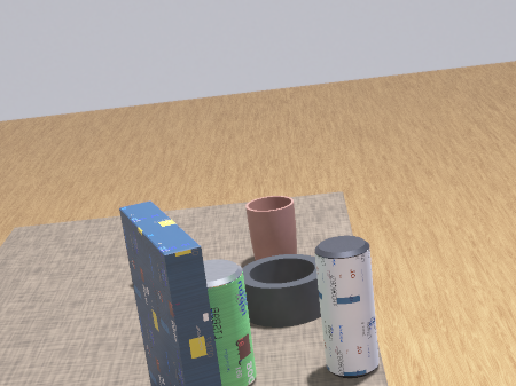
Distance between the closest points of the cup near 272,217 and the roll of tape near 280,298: 7.2 centimetres
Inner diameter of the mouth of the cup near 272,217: 5.6 centimetres
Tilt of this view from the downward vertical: 73 deg
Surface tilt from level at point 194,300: 90 deg
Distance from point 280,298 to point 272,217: 17.7 centimetres
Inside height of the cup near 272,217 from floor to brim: 7.9 centimetres
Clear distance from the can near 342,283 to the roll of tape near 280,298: 9.8 centimetres
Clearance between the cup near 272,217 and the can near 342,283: 26.8 centimetres
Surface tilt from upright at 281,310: 0 deg
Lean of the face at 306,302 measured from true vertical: 0 deg
